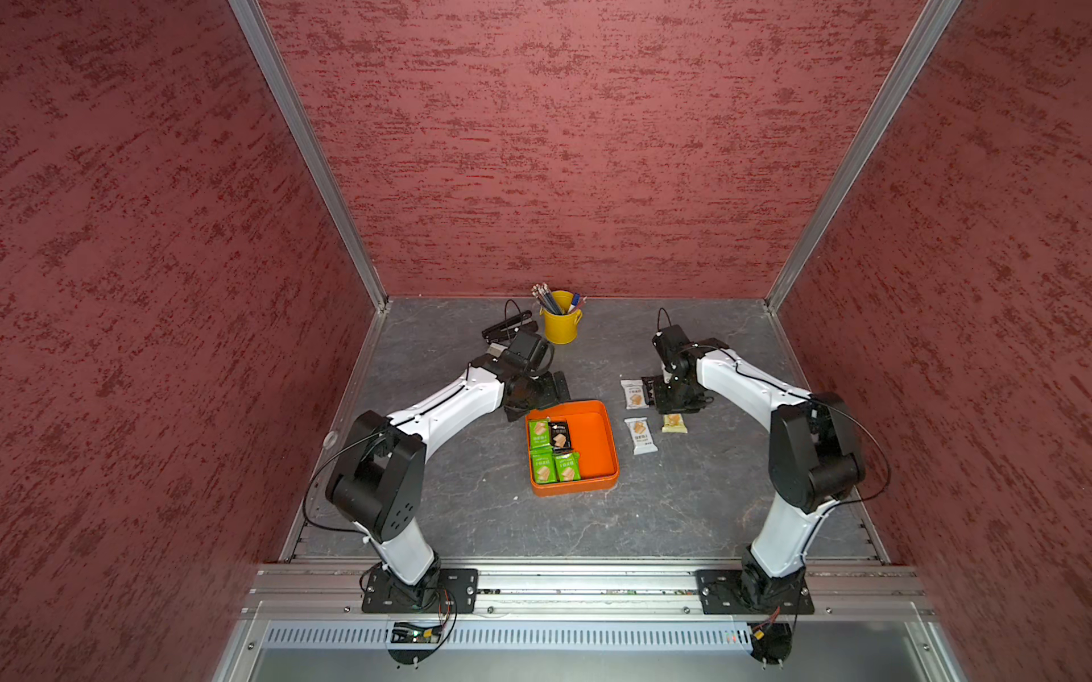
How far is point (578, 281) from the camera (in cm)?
122.6
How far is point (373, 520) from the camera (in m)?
0.460
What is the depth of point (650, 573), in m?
0.790
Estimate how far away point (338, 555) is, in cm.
80.1
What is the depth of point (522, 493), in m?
0.875
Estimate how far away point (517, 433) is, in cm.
96.4
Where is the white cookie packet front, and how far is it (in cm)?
(638, 432), 94.8 cm
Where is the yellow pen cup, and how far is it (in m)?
(561, 327), 1.093 m
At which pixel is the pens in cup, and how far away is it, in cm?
(543, 295), 101.9 cm
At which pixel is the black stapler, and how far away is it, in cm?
(519, 325), 114.0 cm
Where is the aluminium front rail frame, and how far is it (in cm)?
(868, 623), 77.4 cm
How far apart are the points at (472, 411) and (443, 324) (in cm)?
65.1
